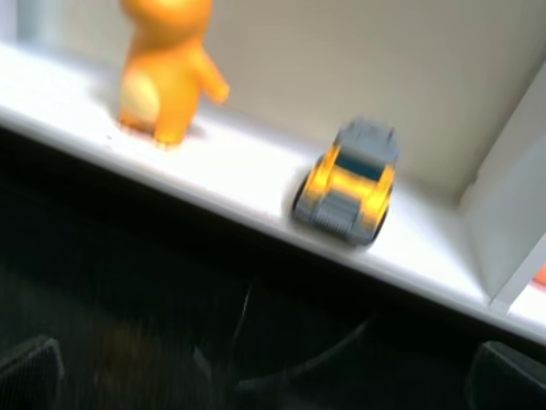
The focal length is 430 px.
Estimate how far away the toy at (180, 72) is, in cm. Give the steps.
Real span ≈ 7.3 cm
Edges: (124, 72), (218, 72)
Span in the image = 218 − 124 = 94 px
Depth = focal length × real span / span in the image = 430 × 7.3 / 94 = 33.4 cm
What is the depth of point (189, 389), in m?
0.28
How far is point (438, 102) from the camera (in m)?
0.42
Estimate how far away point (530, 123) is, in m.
0.35
